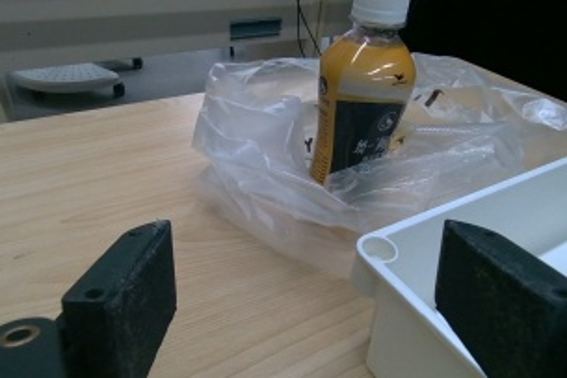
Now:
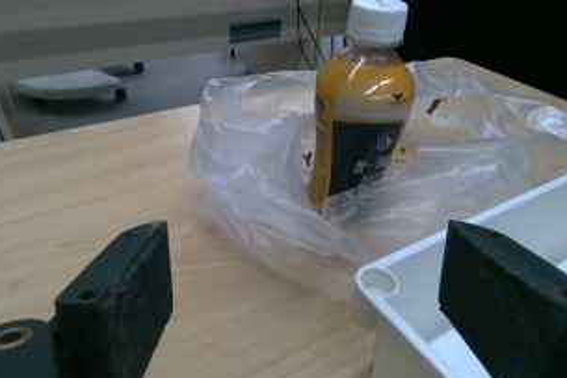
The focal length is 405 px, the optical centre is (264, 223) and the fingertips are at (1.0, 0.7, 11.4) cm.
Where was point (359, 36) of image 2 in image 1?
[364, 18]
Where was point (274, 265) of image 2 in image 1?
[275, 242]
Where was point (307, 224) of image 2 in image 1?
[310, 196]
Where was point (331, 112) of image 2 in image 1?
[335, 92]
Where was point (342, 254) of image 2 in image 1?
[344, 224]
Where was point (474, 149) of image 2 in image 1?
[472, 131]
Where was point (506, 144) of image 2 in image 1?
[503, 126]
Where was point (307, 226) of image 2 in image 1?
[310, 197]
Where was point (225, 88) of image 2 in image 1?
[230, 72]
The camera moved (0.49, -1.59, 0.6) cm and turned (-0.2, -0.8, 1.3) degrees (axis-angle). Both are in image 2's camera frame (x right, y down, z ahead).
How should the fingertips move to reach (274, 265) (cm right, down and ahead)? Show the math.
Same point in image 1: (275, 242)
Lens distortion: small
With the camera's turn undone = (275, 242) rotated by (0.2, 0.8, -1.3) degrees = (281, 240)
Shift in y = 240 - 265 = -25 px
Pixels from centre = 240 - 223 = 17 px
Depth = (focal length * move down - pixels from centre * move ahead) / shift = (405 * (-1.59) - 17 * 0.6) / (-25) = (-643.95 - 10.2) / (-25) = -654.15 / (-25) = 26.2 cm
Right of the camera = (x - centre x) * depth / focal length = (274 - 264) * 26.2 / 405 = 0.6 cm
Down from the camera = (y - centre y) * depth / focal length = (265 - 223) * 26.2 / 405 = 2.7 cm
Offset = (right, down, depth) - fingertips = (0.6, 2.7, 26.2) - (1.0, 0.7, 11.4) = (-0.4, 2.0, 14.8) cm
Between the fingers? no
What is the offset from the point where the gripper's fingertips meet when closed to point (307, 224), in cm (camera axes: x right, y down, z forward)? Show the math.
Same point in image 1: (310, 196)
Lens distortion: small
With the camera's turn undone = (310, 196) rotated by (0.2, 0.8, -1.3) degrees = (315, 193)
Shift in y = 193 - 224 = -31 px
Pixels from centre = 193 - 223 = -30 px
Depth = (focal length * move down - pixels from centre * move ahead) / shift = (405 * (-1.59) - (-30) * 0.6) / (-31) = (-643.95 - (-18)) / (-31) = -625.95 / (-31) = 20.2 cm
Right of the camera = (x - centre x) * depth / focal length = (307 - 264) * 20.2 / 405 = 2.1 cm
Down from the camera = (y - centre y) * depth / focal length = (224 - 223) * 20.2 / 405 = 0.0 cm
Offset = (right, down, depth) - fingertips = (2.1, 0.0, 20.2) - (1.0, 0.7, 11.4) = (1.1, -0.7, 8.8) cm
Between the fingers? no
